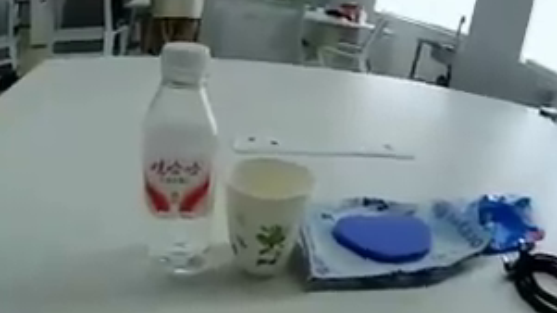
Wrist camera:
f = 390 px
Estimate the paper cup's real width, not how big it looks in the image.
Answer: about 55 millimetres
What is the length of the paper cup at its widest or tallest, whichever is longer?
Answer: about 97 millimetres
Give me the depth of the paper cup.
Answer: about 325 millimetres
